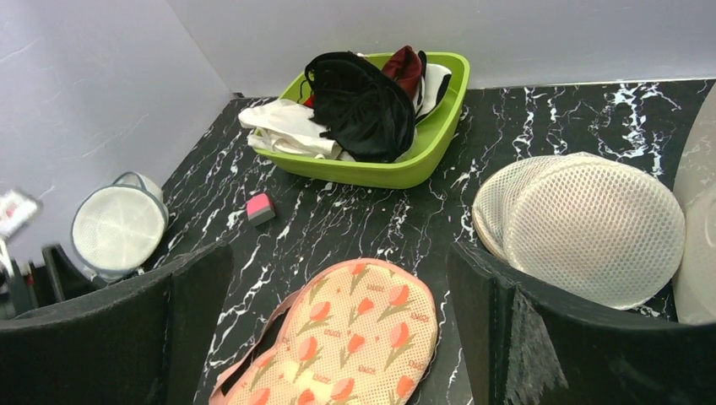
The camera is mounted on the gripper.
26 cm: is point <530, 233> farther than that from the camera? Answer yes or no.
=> Yes
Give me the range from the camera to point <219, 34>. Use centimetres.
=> 83.2 cm
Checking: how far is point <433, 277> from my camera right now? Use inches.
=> 18.5 in
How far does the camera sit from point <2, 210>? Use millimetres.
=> 310 mm
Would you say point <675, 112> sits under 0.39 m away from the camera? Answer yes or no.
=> No
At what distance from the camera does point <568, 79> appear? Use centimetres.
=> 60.5 cm
